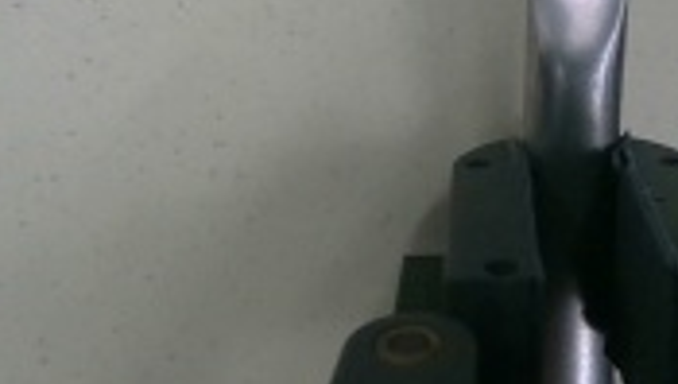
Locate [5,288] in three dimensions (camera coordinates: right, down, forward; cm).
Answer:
(-4.0, 1.2, 11.3)

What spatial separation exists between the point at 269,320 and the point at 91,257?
0.024 m

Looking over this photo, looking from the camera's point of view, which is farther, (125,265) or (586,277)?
(125,265)

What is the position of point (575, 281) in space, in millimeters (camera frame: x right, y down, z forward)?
(27, 10, 93)

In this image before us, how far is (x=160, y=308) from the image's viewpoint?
116 mm

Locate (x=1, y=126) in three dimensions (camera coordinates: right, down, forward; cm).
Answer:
(-4.0, -0.8, 11.1)

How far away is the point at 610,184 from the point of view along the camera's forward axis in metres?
0.091

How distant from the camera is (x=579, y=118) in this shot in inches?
3.51

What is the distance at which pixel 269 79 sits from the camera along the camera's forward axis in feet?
0.372

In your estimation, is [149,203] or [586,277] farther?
[149,203]

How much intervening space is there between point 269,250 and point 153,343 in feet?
0.061

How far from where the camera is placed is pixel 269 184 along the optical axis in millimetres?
115

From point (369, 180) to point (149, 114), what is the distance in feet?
0.097

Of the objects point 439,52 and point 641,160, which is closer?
point 641,160

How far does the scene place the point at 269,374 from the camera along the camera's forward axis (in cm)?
11.8

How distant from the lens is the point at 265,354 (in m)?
0.118

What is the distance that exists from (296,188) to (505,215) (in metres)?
0.041

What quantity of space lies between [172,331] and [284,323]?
0.014 m

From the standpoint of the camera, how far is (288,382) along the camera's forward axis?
0.390 ft

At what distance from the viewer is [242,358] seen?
0.118m
